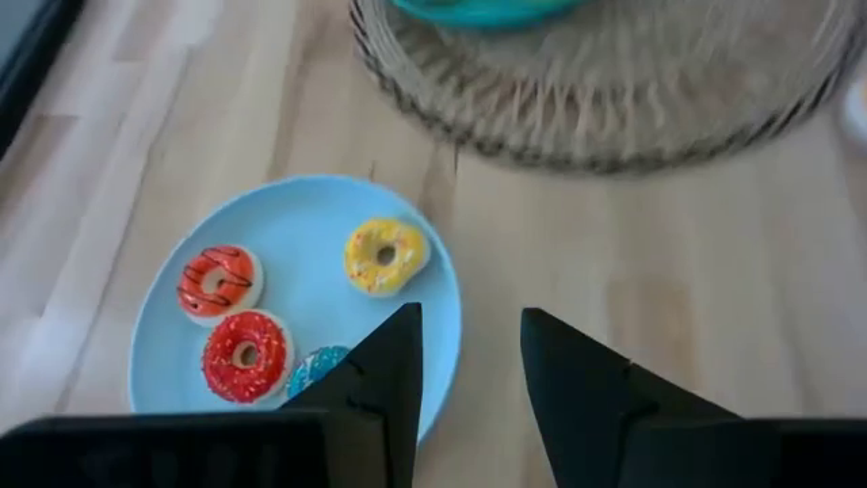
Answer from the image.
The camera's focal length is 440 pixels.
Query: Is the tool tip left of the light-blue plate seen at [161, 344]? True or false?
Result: false
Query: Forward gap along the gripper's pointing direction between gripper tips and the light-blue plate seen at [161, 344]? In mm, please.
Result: 123 mm
